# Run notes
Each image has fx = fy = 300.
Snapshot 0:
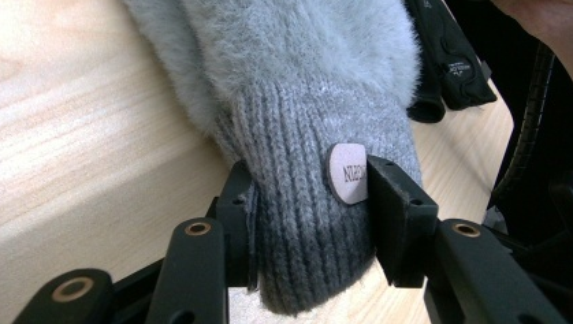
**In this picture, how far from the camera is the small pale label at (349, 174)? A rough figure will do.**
90 mm

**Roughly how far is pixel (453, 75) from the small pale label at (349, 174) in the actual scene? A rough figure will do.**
271 mm

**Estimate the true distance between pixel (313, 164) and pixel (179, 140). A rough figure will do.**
68 mm

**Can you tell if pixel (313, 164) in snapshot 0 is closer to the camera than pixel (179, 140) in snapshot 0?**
yep

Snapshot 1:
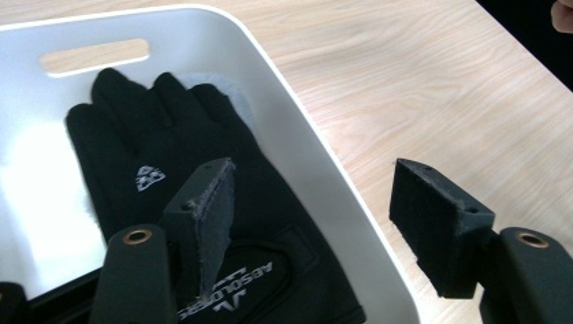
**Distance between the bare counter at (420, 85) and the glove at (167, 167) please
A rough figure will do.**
349 mm

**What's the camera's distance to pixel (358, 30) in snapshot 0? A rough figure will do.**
120 mm

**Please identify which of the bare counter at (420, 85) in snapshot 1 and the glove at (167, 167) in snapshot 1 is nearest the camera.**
the glove

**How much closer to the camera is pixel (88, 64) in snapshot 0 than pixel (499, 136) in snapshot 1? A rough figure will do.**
271 mm

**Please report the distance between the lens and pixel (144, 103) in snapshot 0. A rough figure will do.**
124 mm

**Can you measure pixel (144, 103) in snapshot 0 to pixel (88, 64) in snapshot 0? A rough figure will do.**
24 mm

